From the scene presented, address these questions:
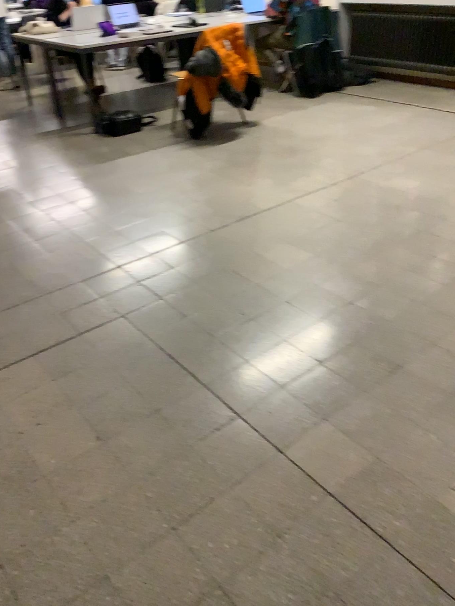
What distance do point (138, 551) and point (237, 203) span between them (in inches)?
90.4

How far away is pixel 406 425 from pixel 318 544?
1.71 ft

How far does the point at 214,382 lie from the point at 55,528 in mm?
708

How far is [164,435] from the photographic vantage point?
1.74m

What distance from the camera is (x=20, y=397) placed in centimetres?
191

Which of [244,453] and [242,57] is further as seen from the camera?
[242,57]

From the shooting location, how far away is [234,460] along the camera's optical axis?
164 centimetres

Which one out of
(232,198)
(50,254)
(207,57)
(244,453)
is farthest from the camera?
(207,57)

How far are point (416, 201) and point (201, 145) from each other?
1.87 meters

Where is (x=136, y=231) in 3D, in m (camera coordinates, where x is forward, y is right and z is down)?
(3.02, -0.52, -0.40)

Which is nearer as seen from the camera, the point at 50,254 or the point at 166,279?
the point at 166,279

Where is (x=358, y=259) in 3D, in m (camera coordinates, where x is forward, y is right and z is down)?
(2.64, 0.64, -0.22)

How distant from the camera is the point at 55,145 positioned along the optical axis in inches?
179

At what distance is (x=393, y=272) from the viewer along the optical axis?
252cm

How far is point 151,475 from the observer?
1603mm

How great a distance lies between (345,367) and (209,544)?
0.84m

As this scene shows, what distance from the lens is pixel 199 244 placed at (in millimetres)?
2858

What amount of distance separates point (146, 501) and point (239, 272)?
1.32 m

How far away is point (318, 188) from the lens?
3452mm

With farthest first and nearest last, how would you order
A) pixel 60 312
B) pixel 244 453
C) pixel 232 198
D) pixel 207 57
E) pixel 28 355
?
pixel 207 57 > pixel 232 198 > pixel 60 312 > pixel 28 355 > pixel 244 453

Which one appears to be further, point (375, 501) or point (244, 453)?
point (244, 453)

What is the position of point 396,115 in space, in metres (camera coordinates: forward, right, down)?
(4.86, 1.53, -1.71)

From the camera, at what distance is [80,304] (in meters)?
2.42
